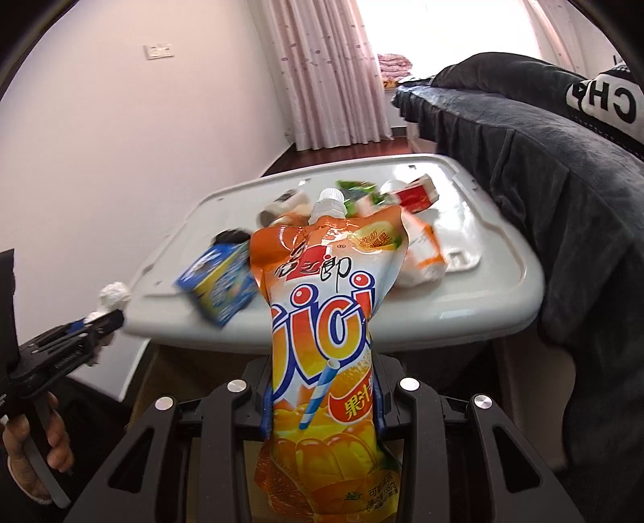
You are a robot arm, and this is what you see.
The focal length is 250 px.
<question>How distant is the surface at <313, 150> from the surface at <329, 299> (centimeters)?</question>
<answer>About 221.3 centimeters</answer>
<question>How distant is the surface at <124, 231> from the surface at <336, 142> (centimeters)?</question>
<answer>About 177.3 centimeters</answer>
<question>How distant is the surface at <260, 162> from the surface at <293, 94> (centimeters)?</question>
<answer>About 75.8 centimeters</answer>
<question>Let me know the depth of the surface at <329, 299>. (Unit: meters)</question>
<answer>About 0.088 meters</answer>
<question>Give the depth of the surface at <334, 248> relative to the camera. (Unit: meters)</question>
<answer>About 0.101 meters</answer>
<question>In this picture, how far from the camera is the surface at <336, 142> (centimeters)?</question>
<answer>About 184.7 centimeters</answer>
